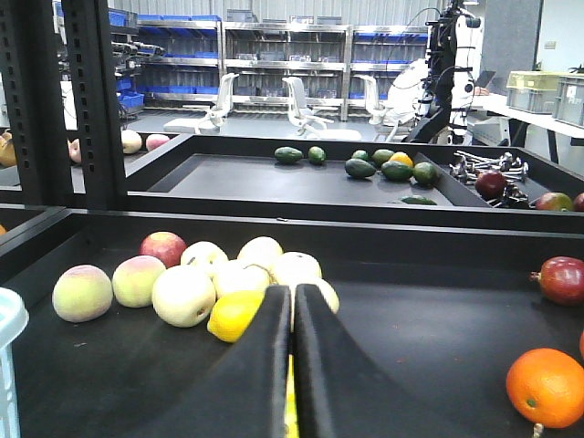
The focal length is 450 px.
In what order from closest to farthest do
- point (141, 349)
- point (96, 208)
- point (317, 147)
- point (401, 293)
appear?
point (141, 349)
point (401, 293)
point (96, 208)
point (317, 147)

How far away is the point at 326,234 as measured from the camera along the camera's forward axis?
0.832 m

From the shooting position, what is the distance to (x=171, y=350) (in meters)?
0.583

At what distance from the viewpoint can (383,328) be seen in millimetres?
644

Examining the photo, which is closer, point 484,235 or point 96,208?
point 484,235

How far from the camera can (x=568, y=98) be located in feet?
7.368

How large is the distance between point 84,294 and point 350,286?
0.406 metres

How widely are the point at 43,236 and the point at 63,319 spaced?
198mm

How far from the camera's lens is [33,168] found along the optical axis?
880 millimetres

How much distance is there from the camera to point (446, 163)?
160.0cm

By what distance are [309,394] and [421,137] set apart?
101.64 inches

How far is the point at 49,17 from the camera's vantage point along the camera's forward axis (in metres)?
0.847

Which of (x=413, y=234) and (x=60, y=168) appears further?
(x=60, y=168)

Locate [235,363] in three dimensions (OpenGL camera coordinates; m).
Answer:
(-0.009, -0.028, -0.079)

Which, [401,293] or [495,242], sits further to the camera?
[495,242]

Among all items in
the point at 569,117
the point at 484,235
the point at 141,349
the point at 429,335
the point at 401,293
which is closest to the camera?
the point at 141,349

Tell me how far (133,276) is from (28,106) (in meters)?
0.432

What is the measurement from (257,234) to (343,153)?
2.776ft

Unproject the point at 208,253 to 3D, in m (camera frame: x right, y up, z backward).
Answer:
(-0.126, -0.077, -0.709)

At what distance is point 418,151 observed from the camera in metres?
1.581

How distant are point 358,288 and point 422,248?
0.165 m

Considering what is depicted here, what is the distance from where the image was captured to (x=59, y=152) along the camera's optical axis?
916mm

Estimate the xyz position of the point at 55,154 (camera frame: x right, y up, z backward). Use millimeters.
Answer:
(-464, 98, -908)
